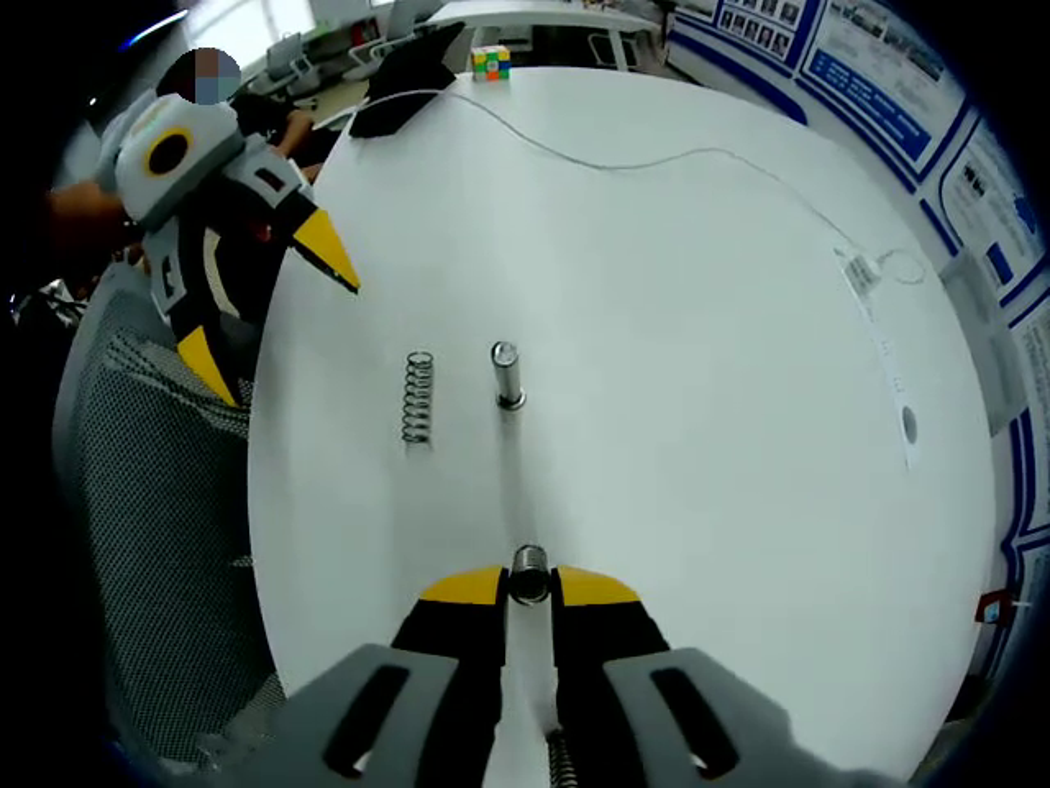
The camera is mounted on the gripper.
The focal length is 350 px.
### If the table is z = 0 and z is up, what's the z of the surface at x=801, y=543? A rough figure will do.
Roughly 0 inches.

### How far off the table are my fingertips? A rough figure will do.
Roughly 2 inches.

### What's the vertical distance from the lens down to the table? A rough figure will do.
Roughly 7 inches.

